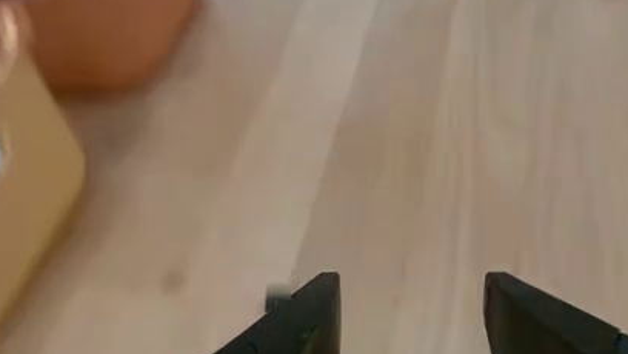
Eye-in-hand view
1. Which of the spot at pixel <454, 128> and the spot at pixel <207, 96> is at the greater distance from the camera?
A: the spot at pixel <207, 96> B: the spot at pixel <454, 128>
A
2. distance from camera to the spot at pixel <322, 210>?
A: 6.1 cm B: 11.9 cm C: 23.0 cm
C
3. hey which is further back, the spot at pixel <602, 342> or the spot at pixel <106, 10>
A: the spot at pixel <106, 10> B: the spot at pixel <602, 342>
A
